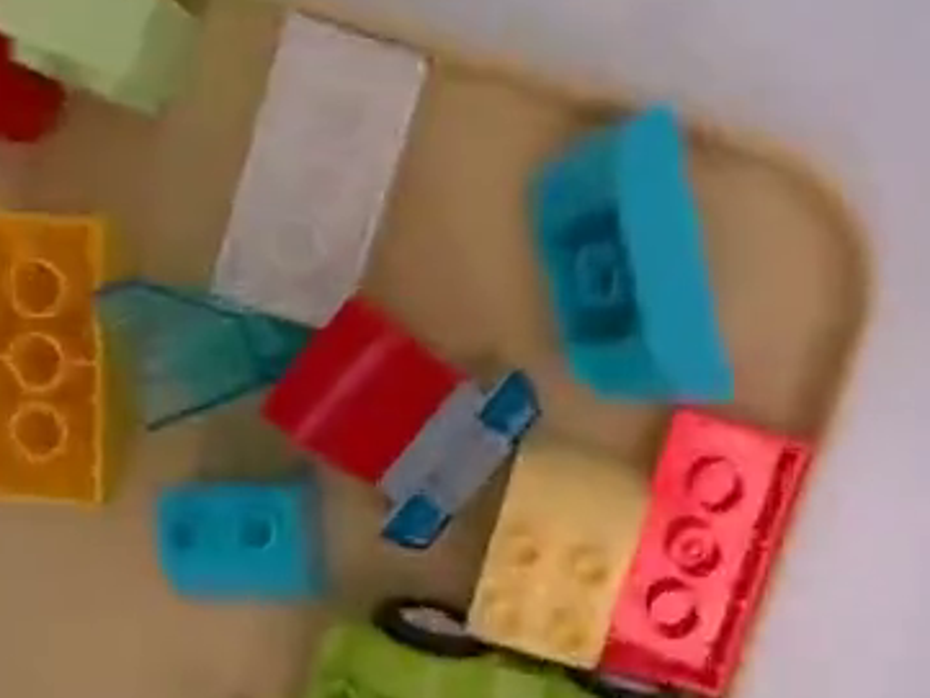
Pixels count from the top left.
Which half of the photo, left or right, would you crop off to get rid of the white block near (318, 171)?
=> Left.
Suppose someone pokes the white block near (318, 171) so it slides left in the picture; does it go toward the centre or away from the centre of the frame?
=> Away from the centre.
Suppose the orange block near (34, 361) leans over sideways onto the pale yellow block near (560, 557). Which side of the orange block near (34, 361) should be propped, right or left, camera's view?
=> Right.
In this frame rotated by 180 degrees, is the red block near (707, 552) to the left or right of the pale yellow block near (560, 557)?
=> Left.
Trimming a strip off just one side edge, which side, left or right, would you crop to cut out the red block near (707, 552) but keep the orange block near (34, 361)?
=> Right.
